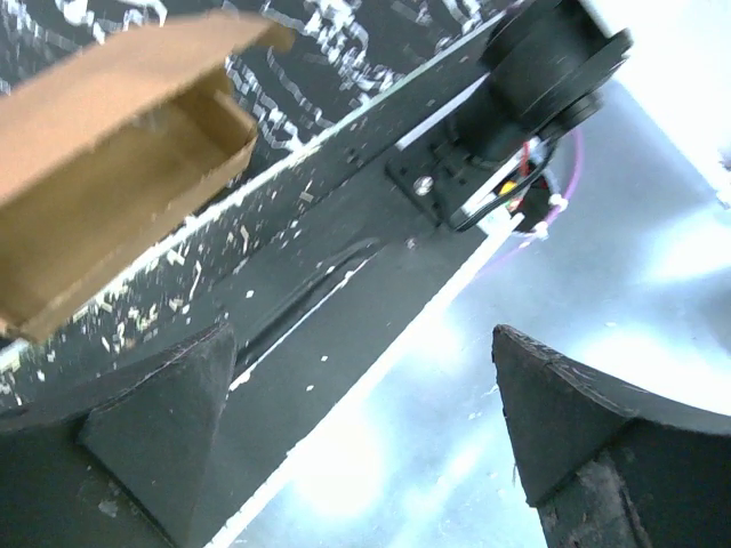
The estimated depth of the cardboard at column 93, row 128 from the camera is 16.8 centimetres.
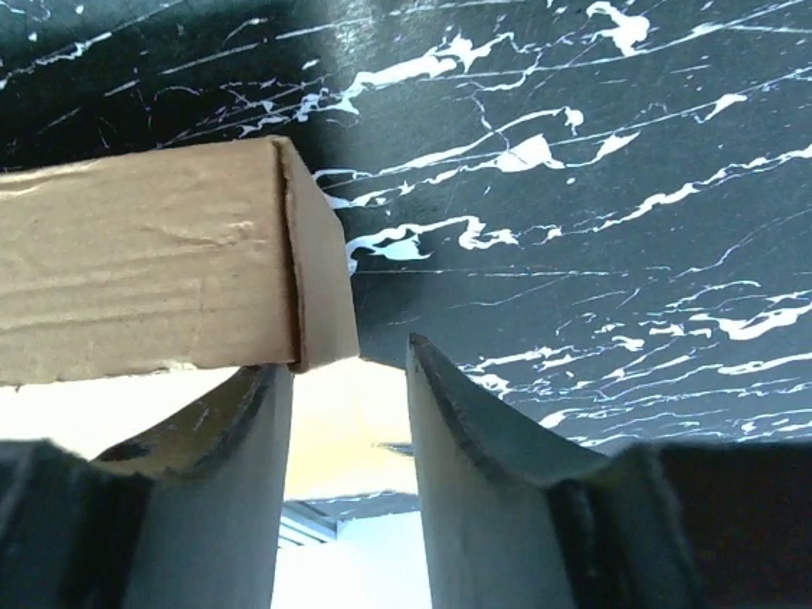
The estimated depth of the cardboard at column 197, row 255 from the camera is 10.1 centimetres.
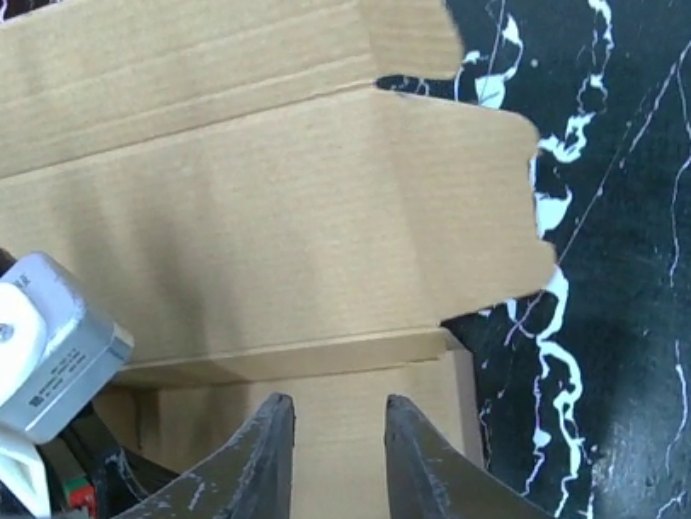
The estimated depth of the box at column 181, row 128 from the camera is 21.9 centimetres.
